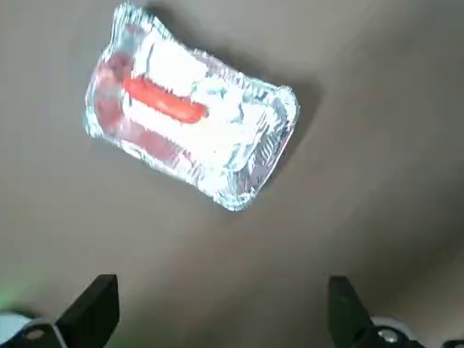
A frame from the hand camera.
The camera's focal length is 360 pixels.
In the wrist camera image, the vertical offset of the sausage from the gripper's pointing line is 8 centimetres up.
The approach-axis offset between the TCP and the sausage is 28 centimetres.
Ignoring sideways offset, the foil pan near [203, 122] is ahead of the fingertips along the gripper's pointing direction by 29 centimetres.
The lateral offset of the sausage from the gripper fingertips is 7 centimetres to the left.
